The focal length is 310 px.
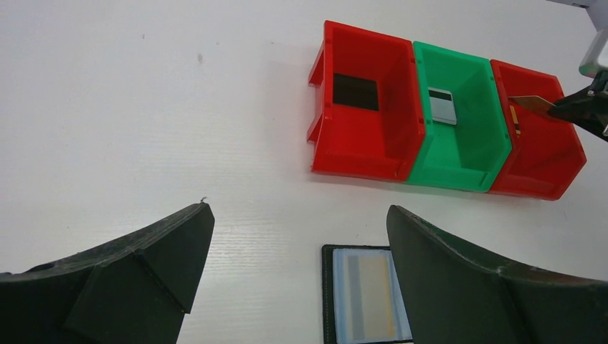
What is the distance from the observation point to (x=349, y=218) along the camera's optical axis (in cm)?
37.5

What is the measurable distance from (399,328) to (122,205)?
1.051 feet

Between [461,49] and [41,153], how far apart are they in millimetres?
622

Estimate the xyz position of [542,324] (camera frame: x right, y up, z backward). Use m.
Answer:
(0.039, -0.025, -0.052)

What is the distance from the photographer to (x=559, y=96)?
44.4cm

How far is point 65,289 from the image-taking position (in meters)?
0.061

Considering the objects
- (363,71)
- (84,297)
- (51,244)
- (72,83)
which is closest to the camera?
(84,297)

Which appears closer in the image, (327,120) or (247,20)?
(327,120)

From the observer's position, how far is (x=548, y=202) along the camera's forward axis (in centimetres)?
46.8

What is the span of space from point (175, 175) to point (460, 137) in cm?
39.2

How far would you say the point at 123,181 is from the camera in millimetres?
324

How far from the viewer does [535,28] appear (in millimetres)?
627

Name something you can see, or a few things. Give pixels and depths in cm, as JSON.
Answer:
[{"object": "black card", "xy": [355, 90], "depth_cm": 44.3}, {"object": "grey card", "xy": [442, 105], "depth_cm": 46.7}]

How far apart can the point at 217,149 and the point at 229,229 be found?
0.315 feet

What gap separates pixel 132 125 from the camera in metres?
0.348

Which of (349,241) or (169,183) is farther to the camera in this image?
(349,241)

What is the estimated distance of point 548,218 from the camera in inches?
18.00

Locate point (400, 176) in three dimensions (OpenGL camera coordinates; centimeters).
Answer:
(11.0, -0.1, -37.3)
